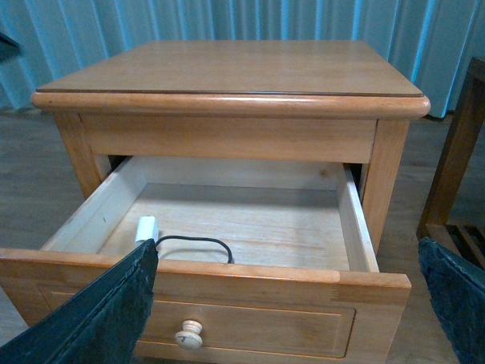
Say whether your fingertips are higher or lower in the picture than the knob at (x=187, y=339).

higher

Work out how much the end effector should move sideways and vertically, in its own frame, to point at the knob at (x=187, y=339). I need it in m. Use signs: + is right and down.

[-0.069, 0.194]

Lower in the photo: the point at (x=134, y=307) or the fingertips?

the point at (x=134, y=307)

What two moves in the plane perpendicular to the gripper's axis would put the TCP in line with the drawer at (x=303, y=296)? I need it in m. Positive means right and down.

[0.030, 0.146]

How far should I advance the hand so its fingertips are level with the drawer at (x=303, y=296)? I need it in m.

0.100

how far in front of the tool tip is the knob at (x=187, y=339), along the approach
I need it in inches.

3.6

